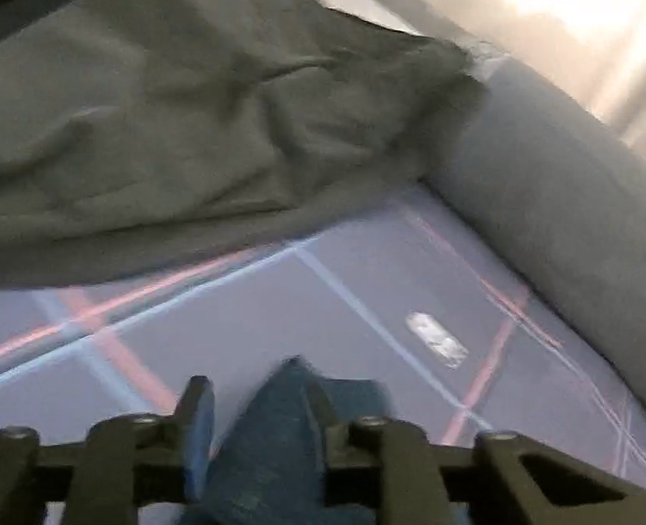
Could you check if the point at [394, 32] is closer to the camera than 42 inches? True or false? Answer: True.
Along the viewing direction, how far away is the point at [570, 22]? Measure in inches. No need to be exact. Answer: About 22 inches.
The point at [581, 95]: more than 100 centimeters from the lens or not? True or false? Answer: False.
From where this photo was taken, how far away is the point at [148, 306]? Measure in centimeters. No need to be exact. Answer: About 24 centimeters.
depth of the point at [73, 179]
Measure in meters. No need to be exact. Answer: About 0.23 meters.
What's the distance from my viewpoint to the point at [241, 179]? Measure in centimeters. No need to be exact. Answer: About 34 centimeters.
